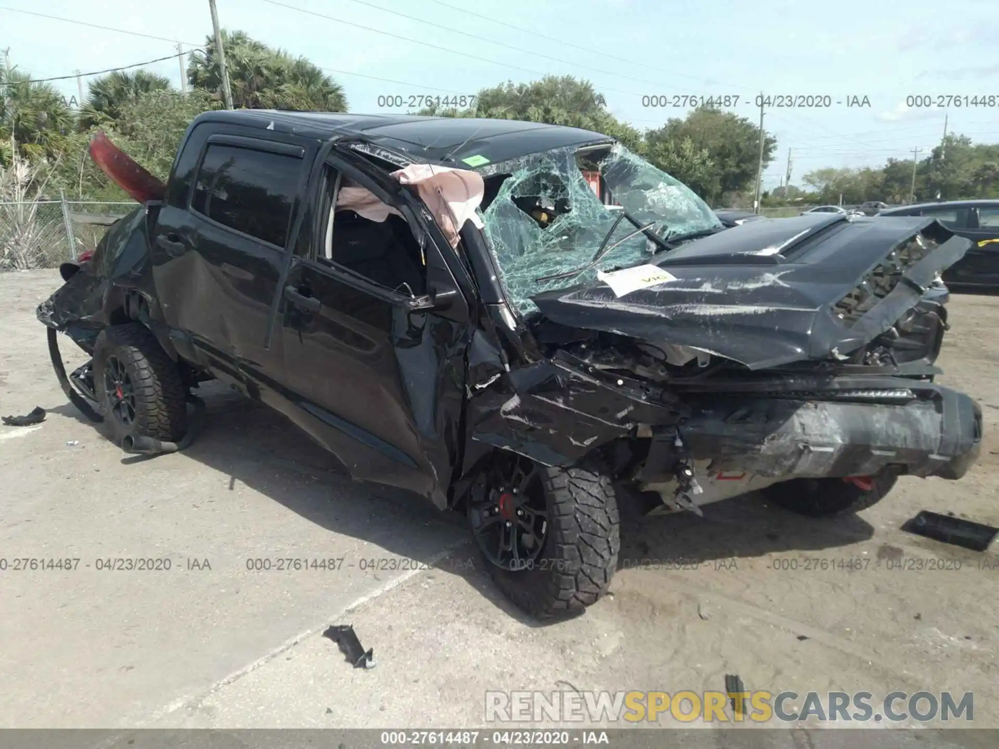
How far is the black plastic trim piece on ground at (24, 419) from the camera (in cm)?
610.2
